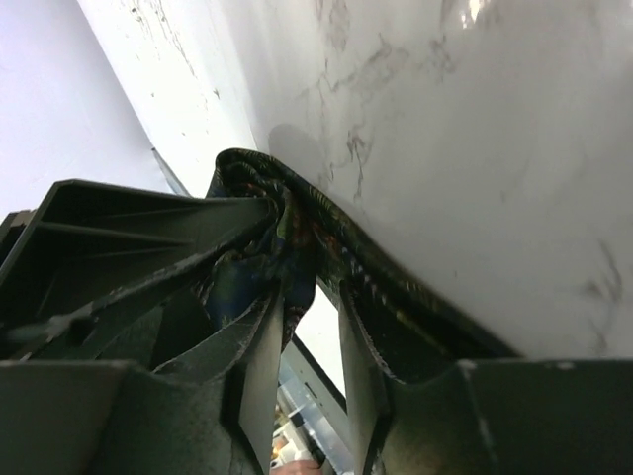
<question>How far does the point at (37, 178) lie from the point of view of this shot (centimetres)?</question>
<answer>68.6</answer>
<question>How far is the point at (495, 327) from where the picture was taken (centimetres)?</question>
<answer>8.8</answer>
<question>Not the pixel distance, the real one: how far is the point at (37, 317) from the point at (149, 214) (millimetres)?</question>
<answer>53</answer>
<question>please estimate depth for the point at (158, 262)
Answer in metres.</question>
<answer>0.135</answer>
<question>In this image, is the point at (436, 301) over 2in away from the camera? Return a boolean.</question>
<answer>True</answer>
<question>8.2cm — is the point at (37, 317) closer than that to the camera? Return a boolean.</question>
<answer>False</answer>
